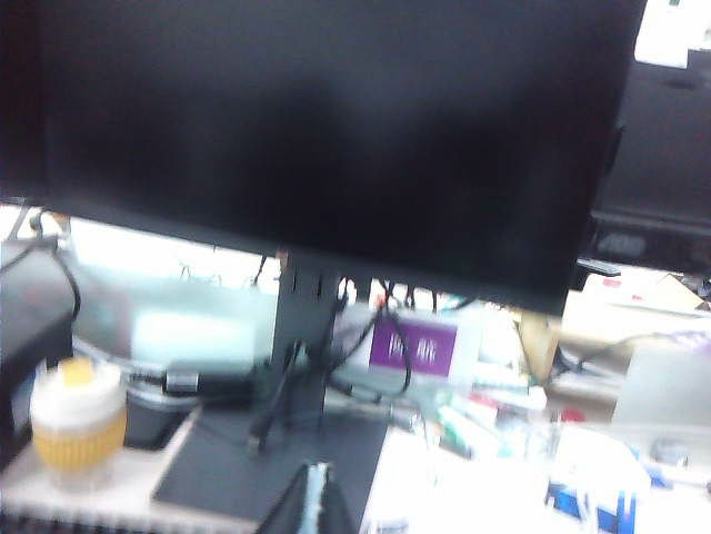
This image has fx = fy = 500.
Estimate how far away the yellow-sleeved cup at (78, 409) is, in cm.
49.6
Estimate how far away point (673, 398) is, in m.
0.683
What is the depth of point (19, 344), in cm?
54.8
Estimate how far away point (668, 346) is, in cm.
69.1
